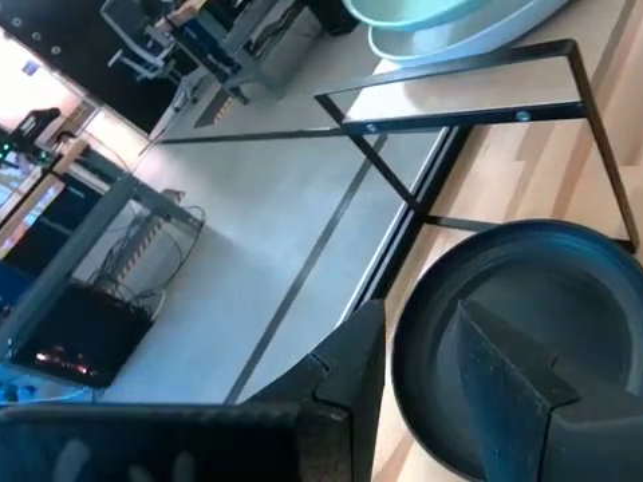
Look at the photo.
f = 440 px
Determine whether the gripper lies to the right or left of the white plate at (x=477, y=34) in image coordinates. left
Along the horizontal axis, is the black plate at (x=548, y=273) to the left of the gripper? no
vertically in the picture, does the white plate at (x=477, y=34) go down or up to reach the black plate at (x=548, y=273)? down
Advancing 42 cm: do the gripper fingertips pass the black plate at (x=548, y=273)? yes
